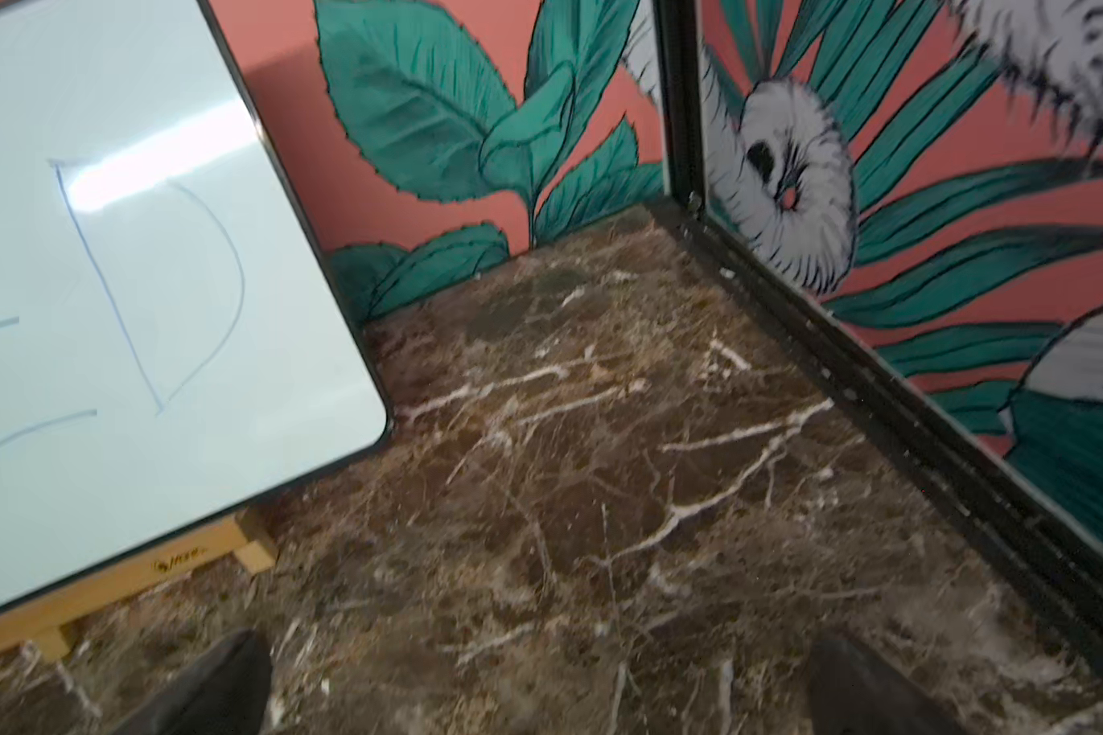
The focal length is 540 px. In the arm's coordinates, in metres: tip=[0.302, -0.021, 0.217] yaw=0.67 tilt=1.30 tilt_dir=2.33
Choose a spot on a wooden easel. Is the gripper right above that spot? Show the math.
Wooden easel: at (39, 621)
Spot straight below the gripper: below the image
Error right in the image ≈ -0.398 m
Error up in the image ≈ 0.106 m
Image right, in the arm's axes = (cos(yaw), sin(yaw)) = (cos(0.67), sin(0.67)) = (0.784, 0.621)
Image up, in the arm's axes = (-sin(yaw), cos(yaw)) = (-0.621, 0.784)
Move = error right × image right + error up × image up = -0.398 × (0.784, 0.621) + 0.106 × (-0.621, 0.784) = (-0.378, -0.164) m
Target = tip + move = (0.302, -0.021) + (-0.378, -0.164) = (-0.076, -0.185) m
Distance to move = √((-0.378)² + (-0.164)²) = 0.412 m
Lined up (within 0.02 m)? 0.412 ≥ 0.02, so no
